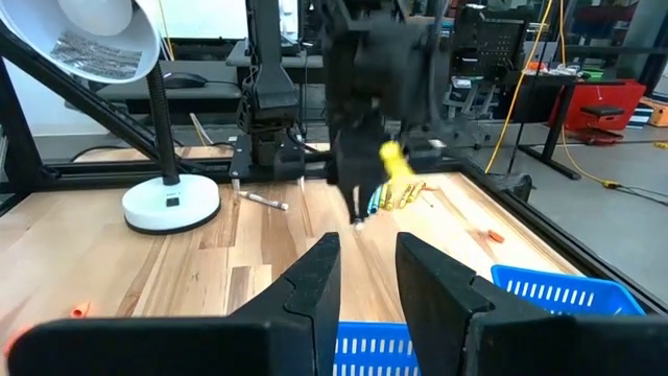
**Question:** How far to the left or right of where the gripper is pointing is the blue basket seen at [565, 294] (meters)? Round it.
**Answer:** 0.19 m to the right

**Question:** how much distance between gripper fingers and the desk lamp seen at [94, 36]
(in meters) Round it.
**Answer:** about 0.40 m

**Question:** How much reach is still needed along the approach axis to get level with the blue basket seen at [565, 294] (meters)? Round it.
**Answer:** about 0.15 m

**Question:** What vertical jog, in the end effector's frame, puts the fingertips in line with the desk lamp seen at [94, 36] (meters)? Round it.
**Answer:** 0.08 m up

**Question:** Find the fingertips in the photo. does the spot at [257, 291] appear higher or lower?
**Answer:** lower

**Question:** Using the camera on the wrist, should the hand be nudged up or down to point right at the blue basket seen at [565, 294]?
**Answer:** down

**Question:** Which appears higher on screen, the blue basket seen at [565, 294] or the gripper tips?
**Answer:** the gripper tips

